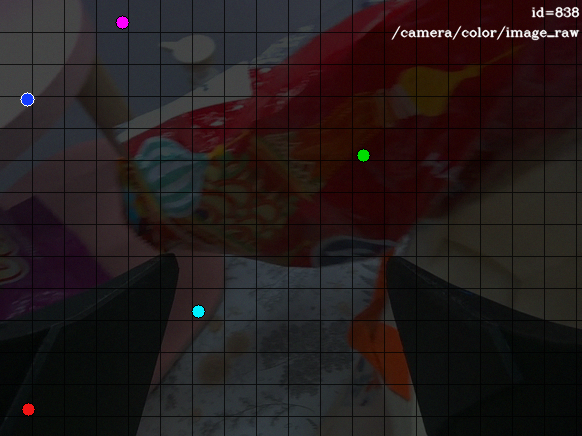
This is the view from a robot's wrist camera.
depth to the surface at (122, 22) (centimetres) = 45.1
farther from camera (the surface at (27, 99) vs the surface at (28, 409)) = surface at (27, 99)
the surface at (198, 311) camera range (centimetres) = 44.5
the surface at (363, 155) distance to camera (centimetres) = 11.3
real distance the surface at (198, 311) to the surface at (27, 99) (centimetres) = 33.6
